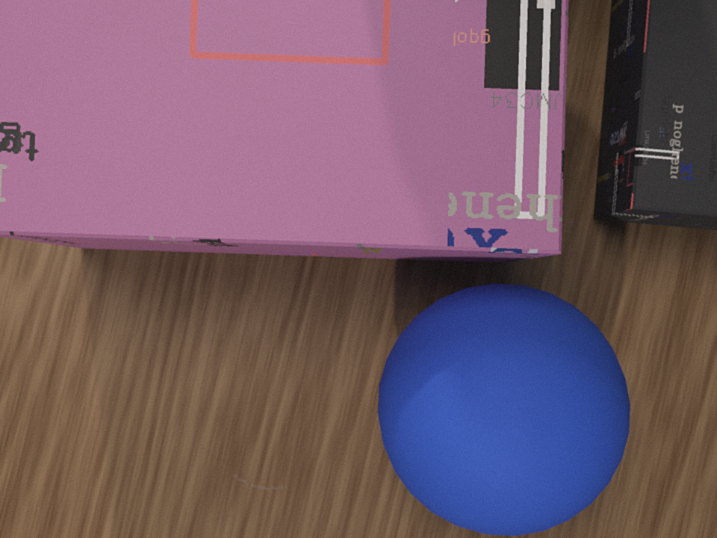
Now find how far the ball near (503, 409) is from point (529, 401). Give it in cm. 0.6 cm
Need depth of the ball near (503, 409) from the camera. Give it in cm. 21.2 cm
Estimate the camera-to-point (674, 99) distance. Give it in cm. 24.1 cm
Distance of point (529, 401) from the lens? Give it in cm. 21.2 cm
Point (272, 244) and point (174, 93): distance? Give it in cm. 4.0 cm
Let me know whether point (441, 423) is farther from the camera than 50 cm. nope
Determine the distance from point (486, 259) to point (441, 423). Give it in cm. 5.8 cm
